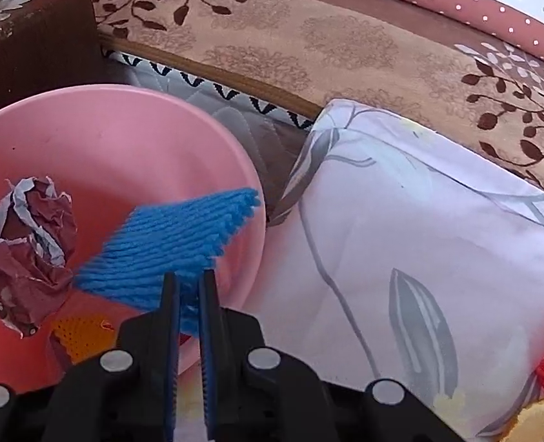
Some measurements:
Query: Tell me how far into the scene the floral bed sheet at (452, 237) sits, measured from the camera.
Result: 25.6 cm
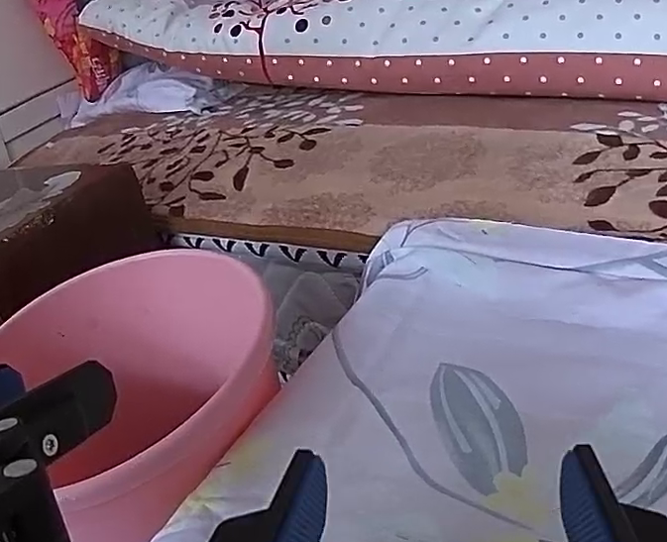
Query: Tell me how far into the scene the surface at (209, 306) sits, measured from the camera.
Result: 41.6 cm
